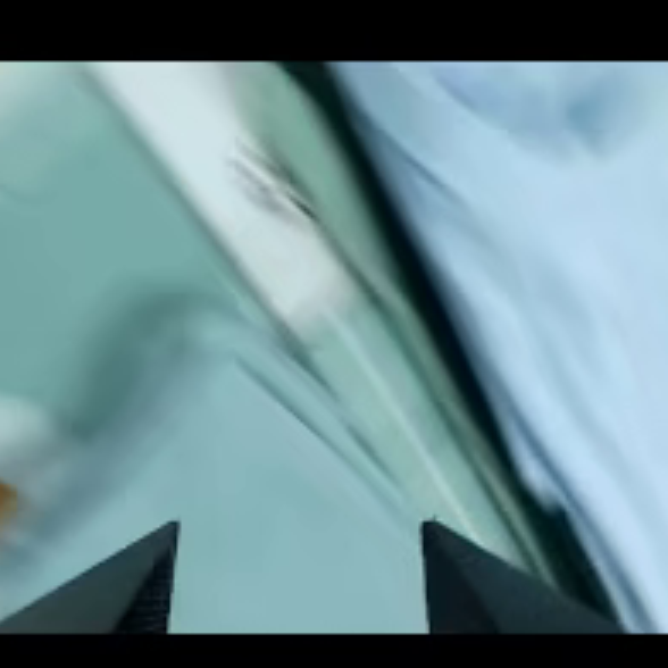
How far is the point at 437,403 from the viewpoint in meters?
0.456

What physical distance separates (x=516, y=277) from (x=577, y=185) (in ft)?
0.220

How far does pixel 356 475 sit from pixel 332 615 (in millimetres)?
81

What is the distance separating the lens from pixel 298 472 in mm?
433

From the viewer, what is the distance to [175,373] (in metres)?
0.413

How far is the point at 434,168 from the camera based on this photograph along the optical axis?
46.0cm

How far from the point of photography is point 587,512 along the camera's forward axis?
18.87 inches

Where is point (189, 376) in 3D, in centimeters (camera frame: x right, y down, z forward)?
(-7.8, 2.3, 41.5)

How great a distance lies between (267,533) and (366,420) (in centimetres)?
8.4

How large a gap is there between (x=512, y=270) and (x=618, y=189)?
83 millimetres

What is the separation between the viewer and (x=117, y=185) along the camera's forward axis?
0.413 meters

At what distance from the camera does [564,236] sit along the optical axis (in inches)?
18.84

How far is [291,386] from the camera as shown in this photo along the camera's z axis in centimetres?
43.3

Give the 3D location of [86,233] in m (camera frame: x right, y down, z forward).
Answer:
(-0.129, -0.052, 0.406)

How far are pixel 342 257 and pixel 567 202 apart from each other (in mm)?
142

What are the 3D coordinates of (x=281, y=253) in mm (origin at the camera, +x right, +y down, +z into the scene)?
(-29, -44, 435)

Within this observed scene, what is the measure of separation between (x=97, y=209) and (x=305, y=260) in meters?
0.114

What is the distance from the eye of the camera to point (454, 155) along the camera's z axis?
0.463 meters
